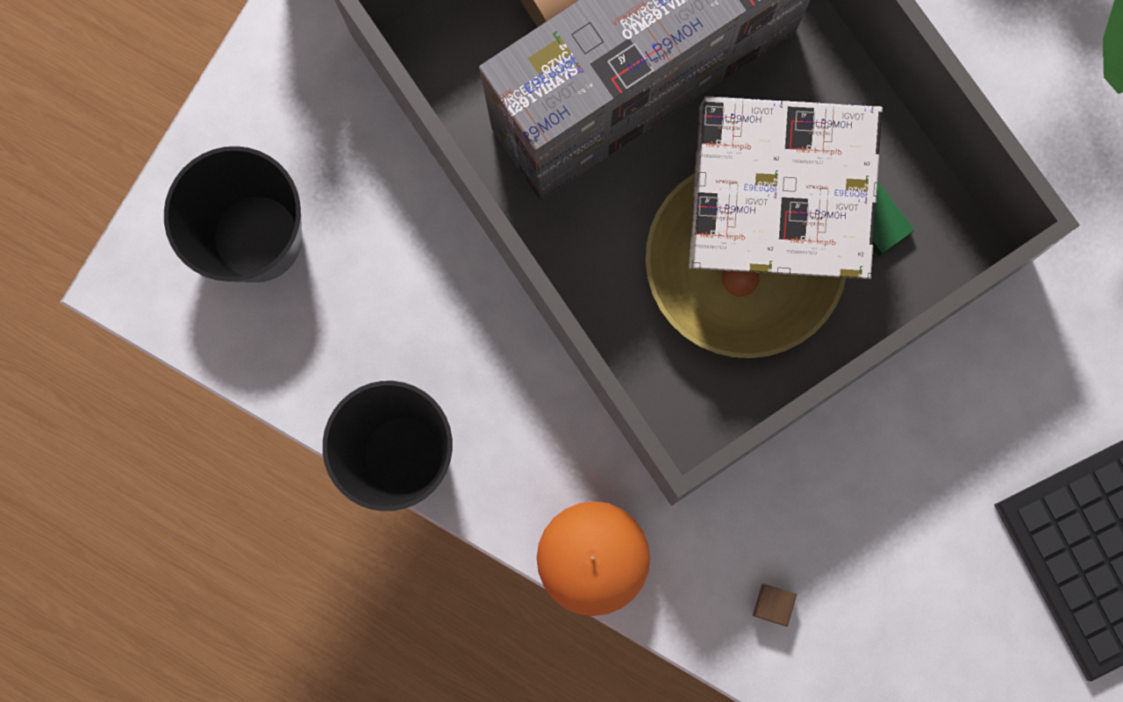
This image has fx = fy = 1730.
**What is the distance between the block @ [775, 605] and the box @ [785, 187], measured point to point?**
27.6 cm

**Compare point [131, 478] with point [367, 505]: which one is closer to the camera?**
Point [367, 505] is nearer the lens.

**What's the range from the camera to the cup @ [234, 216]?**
Its depth is about 120.2 cm.

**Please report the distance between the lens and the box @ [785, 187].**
Approximately 107.5 cm.

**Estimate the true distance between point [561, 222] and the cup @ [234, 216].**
It's about 22.7 cm.

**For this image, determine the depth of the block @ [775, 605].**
113.8 cm or so.

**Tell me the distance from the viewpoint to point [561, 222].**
119.6 cm.

